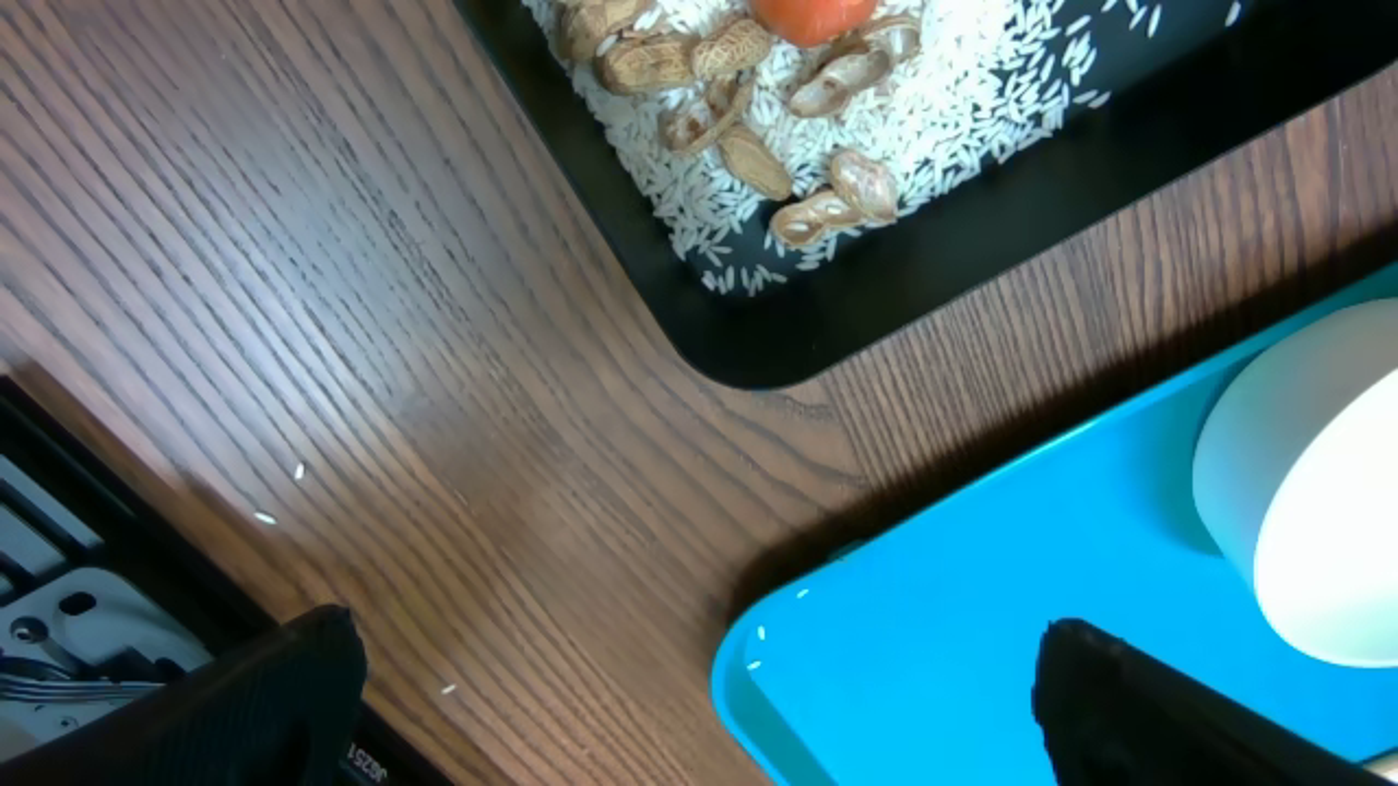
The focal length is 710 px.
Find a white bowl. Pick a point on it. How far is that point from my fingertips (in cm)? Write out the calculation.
Where the fingertips would meet: pixel (695, 646), depth ~ 9.5 cm
White bowl: pixel (1298, 439), depth ~ 19.4 cm
Ahead = object depth - fingertip depth = 19.4 - 9.5 = 9.9 cm
Right of the fingertips ~ 16.6 cm
Down from the fingertips ~ -2.1 cm
Total distance = sqrt(ahead**2 + right**2 + down**2) = sqrt(9.9**2 + 16.6**2 + (-2.1)**2) = 19.4 cm
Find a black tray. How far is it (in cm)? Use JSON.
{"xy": [1206, 86], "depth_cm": 17.3}
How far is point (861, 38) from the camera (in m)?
0.164
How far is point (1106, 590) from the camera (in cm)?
26.7
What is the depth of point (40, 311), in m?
0.186
